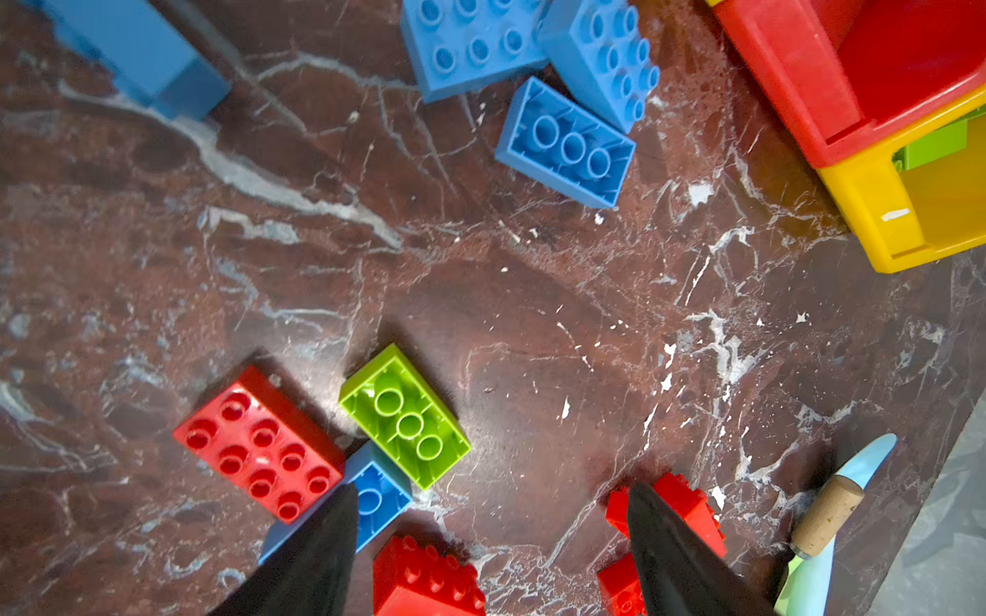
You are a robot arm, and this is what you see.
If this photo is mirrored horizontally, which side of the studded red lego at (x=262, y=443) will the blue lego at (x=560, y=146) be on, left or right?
left
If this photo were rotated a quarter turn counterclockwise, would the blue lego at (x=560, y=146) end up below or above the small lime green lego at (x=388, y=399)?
above
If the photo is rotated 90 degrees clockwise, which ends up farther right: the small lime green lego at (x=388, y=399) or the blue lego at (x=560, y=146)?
the blue lego
